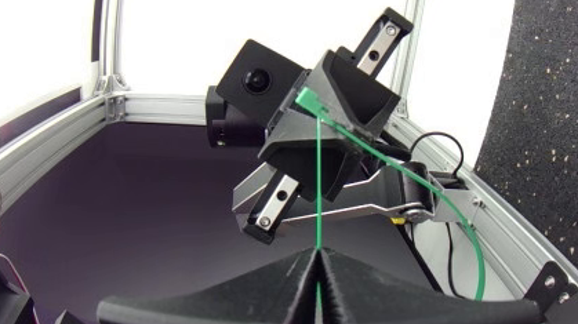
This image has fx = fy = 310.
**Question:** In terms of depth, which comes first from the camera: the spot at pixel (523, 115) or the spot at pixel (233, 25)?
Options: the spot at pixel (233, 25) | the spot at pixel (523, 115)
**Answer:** the spot at pixel (523, 115)

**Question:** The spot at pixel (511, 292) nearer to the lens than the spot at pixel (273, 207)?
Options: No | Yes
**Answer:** No

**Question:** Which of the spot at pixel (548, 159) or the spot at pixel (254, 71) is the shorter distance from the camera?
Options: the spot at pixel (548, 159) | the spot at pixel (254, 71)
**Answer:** the spot at pixel (254, 71)

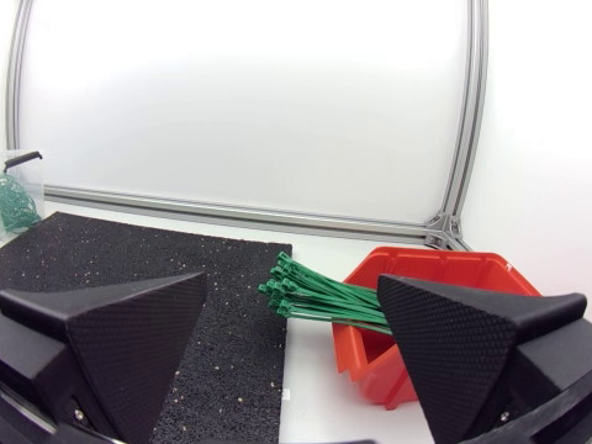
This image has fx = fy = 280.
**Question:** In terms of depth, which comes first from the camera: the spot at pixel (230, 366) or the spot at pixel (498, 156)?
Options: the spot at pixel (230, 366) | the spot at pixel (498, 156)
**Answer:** the spot at pixel (230, 366)

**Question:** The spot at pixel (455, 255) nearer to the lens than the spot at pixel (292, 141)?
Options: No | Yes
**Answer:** Yes

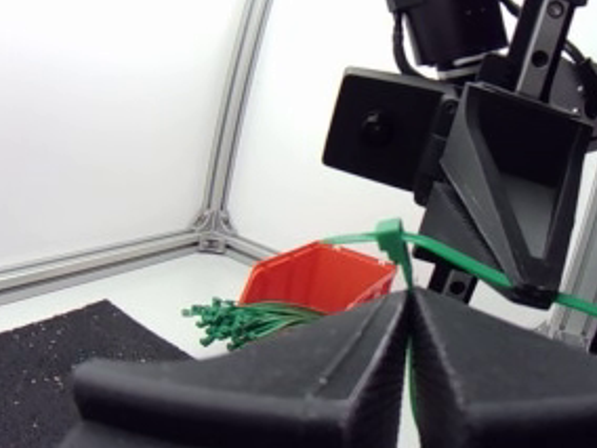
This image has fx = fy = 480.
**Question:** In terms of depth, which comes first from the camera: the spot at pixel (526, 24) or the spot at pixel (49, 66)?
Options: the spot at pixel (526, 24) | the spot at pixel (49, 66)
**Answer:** the spot at pixel (526, 24)

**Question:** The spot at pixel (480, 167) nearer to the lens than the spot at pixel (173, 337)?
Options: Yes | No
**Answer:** Yes

